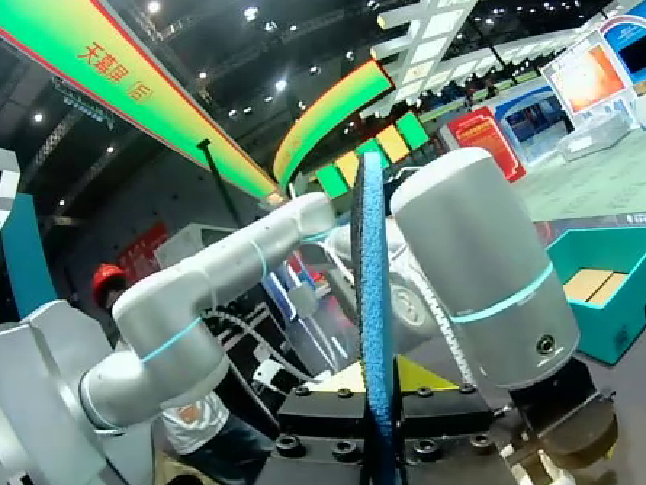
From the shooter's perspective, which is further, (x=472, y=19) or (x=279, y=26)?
(x=472, y=19)

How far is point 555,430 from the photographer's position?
0.158 metres

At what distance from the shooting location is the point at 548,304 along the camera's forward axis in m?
0.172

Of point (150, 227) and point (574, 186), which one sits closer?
point (574, 186)

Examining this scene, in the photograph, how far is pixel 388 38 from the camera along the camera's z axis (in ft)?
21.335

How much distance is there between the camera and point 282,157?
8011 mm

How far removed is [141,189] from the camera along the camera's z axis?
740.7 cm

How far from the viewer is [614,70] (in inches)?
125.64

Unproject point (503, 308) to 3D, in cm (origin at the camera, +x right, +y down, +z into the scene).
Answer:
(12.0, 4.5, 17.9)

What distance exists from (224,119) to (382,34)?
4475 mm

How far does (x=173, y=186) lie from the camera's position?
7646 mm

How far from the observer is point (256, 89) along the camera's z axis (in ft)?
21.897

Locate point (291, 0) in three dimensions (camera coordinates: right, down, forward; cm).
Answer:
(-90.3, -469.6, 468.1)

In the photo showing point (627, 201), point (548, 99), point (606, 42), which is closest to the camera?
point (627, 201)

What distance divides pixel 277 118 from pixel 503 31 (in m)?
7.352

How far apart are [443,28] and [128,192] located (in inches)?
371.33

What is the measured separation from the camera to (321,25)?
5605 mm

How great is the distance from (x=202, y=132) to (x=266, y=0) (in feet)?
10.579

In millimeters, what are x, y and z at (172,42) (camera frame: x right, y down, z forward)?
(-3131, -3746, 4508)

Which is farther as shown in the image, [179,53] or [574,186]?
[179,53]

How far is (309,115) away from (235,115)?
75.05 inches

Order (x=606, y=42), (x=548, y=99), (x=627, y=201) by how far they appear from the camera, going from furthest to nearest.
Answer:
1. (x=548, y=99)
2. (x=606, y=42)
3. (x=627, y=201)

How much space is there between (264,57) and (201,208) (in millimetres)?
4076
